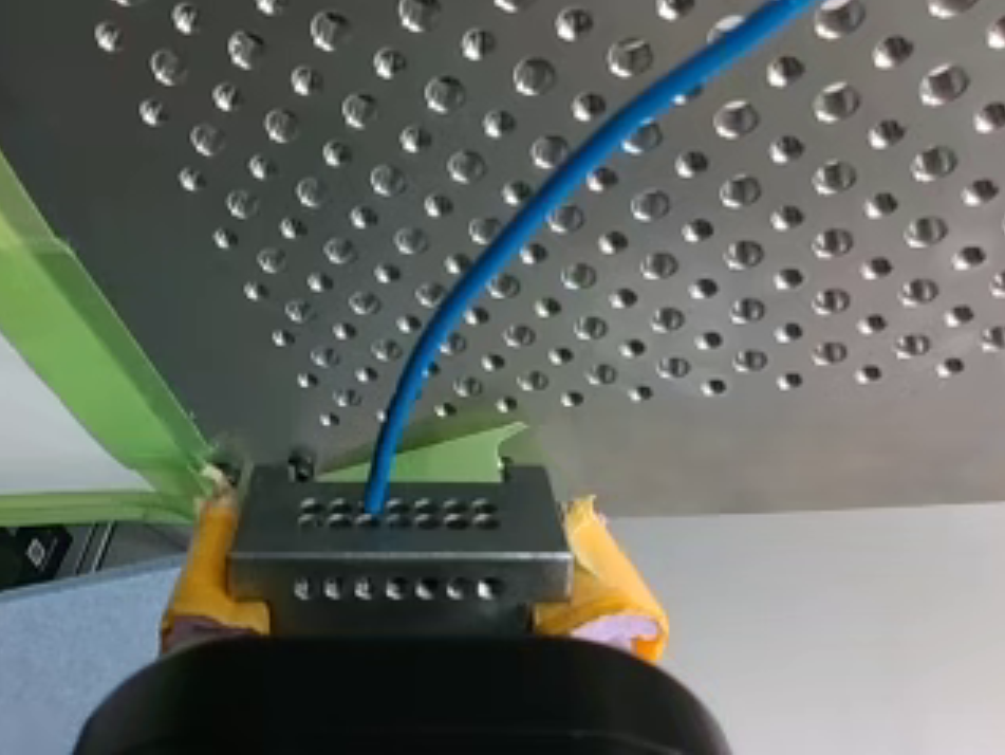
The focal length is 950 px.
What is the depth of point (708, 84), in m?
0.20
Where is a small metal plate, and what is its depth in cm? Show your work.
Position in the image: (439, 566)
Endpoints: (233, 550), (569, 550)
Size in pixels = 569 - 233 = 336 px
Physical size ~ 3.9 cm
Depth = focal length * physical size / size in pixels = 950 * 3.9 / 336 = 11.0 cm
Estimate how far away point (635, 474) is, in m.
0.32
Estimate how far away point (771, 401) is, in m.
0.28
